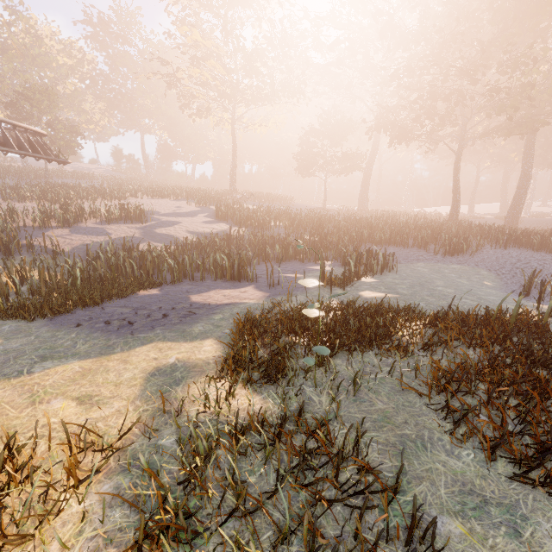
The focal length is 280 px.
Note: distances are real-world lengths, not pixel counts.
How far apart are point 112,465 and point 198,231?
18511 mm

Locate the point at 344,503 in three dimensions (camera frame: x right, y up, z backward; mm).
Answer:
(641, -2123, -2578)

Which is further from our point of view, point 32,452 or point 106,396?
point 106,396

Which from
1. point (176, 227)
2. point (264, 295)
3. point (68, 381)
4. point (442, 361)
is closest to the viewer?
point (68, 381)

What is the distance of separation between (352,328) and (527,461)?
10.7ft

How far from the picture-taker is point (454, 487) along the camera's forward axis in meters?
2.80

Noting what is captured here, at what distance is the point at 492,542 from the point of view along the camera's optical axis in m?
2.33

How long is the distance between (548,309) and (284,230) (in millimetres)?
17885

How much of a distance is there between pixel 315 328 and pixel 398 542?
3.71 m

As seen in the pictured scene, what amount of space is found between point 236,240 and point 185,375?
1387 cm

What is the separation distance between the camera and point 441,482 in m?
2.86

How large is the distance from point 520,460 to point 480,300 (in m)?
7.24

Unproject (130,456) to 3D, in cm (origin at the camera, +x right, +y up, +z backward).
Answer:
(-169, -210, -321)

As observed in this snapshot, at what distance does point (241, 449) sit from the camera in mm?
3338

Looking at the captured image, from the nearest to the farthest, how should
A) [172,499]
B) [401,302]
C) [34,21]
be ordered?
[172,499]
[401,302]
[34,21]

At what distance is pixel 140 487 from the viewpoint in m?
2.87

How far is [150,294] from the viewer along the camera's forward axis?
379 inches

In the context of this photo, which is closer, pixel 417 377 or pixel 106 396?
pixel 106 396

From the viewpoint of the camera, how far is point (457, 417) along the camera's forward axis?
371 centimetres

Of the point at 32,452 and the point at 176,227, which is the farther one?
the point at 176,227

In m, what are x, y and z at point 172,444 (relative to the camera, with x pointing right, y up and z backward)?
(-1.28, -2.07, -3.39)

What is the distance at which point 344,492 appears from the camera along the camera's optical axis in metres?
2.76

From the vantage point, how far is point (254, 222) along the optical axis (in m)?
21.8
